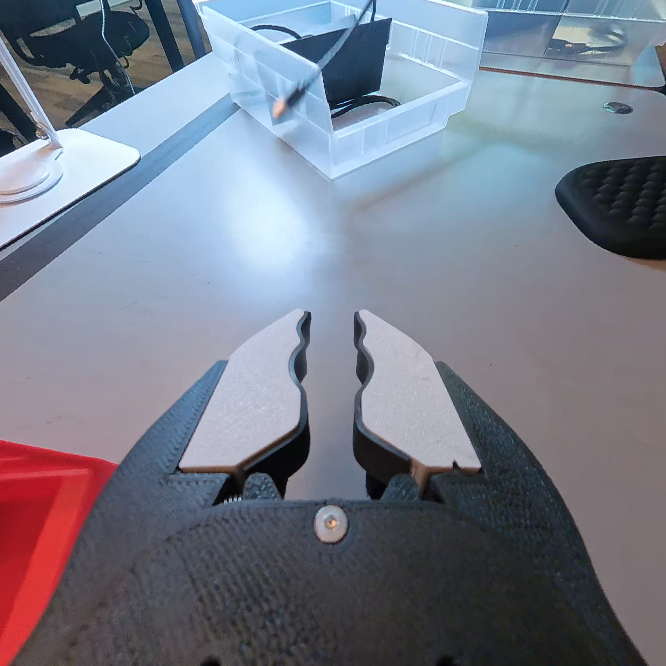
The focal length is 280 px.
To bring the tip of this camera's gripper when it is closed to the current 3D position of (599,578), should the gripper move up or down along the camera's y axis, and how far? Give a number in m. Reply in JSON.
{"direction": "down", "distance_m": 0.135}

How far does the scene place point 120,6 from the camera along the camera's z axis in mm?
1672

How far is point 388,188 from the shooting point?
312 millimetres

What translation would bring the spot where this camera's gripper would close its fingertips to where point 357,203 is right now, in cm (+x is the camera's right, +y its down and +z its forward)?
(2.7, -13.0, 15.6)

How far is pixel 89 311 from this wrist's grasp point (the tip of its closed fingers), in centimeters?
22.7

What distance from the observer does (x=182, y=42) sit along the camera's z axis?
265.1cm

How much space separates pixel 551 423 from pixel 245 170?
1.275 ft

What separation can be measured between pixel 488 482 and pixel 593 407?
0.19 m

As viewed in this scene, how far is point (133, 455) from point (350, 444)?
135mm

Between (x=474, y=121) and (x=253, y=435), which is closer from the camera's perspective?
(x=253, y=435)

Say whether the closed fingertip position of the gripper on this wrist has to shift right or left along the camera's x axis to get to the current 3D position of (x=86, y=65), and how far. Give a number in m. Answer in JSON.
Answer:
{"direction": "left", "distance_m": 1.373}

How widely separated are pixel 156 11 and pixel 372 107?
2.23m

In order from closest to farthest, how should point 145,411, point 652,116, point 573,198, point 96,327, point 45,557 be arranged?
point 45,557
point 145,411
point 96,327
point 573,198
point 652,116

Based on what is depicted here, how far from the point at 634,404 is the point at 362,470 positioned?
18.7 centimetres

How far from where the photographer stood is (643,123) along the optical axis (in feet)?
1.19

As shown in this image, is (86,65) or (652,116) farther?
(86,65)

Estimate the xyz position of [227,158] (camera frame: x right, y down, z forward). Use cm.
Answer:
(-13.3, -22.0, 35.2)

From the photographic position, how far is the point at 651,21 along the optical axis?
1.336 ft

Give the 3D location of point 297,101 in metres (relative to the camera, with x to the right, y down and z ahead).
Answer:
(-0.036, -0.234, 0.282)

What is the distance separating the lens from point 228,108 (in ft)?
1.38

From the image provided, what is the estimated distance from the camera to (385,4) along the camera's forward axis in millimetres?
354

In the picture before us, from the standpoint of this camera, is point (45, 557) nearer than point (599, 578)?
Yes

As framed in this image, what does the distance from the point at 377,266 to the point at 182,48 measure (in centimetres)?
376.3

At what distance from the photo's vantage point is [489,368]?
0.20 meters

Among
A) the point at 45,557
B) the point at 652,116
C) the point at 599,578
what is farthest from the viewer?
the point at 652,116

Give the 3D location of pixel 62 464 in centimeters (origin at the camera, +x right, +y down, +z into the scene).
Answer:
(-11.7, 5.7, 12.1)

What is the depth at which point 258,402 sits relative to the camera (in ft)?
0.26
